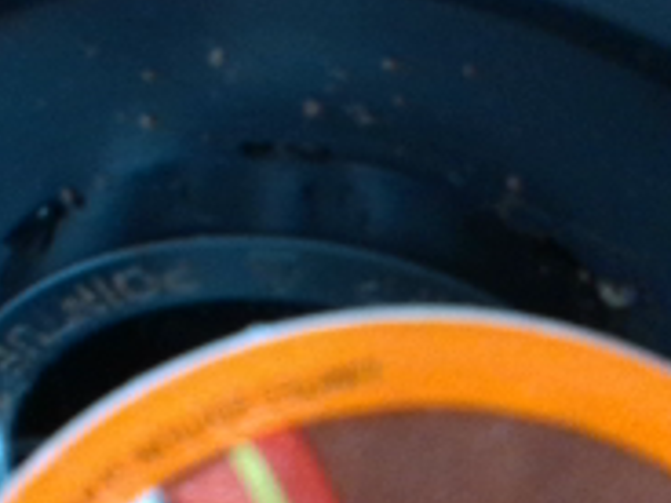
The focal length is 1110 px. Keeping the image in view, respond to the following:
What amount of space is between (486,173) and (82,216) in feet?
0.103

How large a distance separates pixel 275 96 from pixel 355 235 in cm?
1.1

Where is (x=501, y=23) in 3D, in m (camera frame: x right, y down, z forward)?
(0.011, -0.015, 0.072)

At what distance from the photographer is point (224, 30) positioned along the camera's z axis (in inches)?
2.94

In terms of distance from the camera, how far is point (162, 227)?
0.264 ft

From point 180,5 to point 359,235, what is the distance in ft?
0.067

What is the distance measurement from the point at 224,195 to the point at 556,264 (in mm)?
26

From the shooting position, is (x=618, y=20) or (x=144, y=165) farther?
(x=144, y=165)

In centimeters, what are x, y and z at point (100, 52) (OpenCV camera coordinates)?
(-1.6, -1.4, 7.7)

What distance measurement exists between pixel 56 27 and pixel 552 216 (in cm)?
3.8

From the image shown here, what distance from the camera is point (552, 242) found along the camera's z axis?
0.086 m

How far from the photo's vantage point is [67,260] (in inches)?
3.28

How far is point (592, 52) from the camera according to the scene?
7.2cm

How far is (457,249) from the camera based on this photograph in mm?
82

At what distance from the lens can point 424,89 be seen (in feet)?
0.252

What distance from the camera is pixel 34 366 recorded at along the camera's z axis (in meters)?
0.089

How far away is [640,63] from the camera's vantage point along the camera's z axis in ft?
0.230

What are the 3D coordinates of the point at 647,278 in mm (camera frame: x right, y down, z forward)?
(24, 2, 87)
